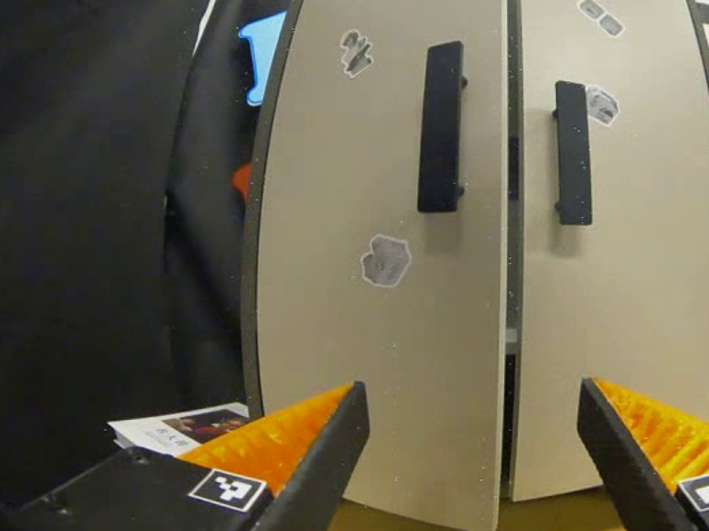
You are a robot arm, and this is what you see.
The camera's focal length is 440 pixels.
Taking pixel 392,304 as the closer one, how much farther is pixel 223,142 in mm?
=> 768 millimetres
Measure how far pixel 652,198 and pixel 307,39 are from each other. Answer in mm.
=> 421 millimetres
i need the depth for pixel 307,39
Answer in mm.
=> 438 millimetres
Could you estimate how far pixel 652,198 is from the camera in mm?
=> 339 millimetres
